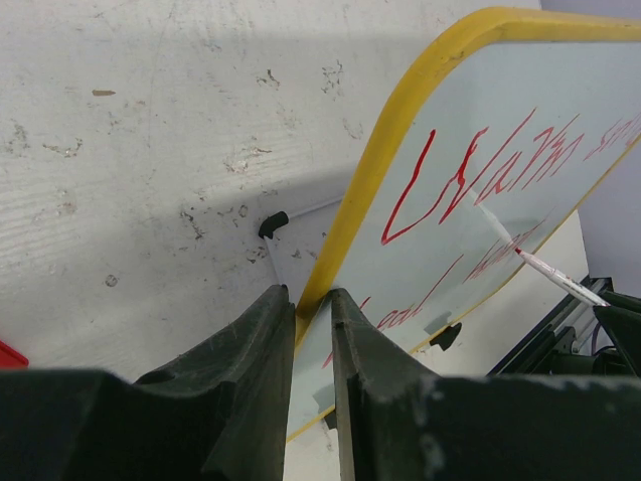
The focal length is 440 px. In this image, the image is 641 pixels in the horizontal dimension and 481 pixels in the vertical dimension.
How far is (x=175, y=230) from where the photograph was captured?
272 millimetres

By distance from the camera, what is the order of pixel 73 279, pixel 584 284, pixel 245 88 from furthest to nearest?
pixel 584 284
pixel 245 88
pixel 73 279

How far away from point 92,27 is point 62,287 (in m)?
0.148

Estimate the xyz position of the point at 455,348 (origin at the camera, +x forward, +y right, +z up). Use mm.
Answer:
(459, 143, -115)

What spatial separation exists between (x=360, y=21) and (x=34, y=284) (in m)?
0.340

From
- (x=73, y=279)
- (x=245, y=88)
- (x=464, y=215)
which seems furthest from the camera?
(x=245, y=88)

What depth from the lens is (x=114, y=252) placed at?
0.248m

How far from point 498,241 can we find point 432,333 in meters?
0.123

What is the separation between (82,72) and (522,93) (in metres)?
0.230

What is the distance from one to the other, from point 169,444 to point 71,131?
240 mm

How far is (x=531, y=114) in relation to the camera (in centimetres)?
14.9

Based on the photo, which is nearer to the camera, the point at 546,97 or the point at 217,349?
the point at 217,349

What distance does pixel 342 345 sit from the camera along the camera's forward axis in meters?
0.094

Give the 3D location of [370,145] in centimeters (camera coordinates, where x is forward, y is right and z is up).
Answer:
(10.7, 1.2, 2.3)

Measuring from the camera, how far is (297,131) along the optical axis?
0.342 metres

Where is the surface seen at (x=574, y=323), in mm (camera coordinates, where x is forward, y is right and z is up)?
(659, 390, -128)

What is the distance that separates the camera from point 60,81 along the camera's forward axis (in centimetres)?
23.6

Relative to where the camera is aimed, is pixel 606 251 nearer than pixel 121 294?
No

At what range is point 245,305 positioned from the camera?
0.987ft

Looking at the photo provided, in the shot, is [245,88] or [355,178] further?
[245,88]

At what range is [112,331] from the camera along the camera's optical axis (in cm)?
24.5

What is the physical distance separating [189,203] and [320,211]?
111 millimetres

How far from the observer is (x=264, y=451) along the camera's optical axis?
0.284 feet
